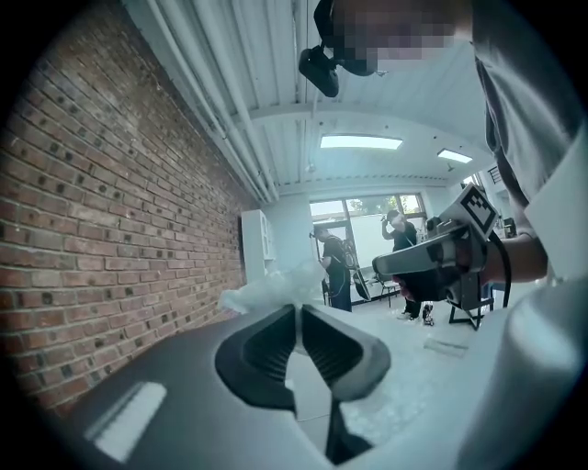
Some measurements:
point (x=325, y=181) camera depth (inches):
119.1
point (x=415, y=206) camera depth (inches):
127.0
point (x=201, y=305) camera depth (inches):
32.5
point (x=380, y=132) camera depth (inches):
64.6
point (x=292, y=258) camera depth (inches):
110.2
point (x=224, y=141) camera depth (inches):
46.5
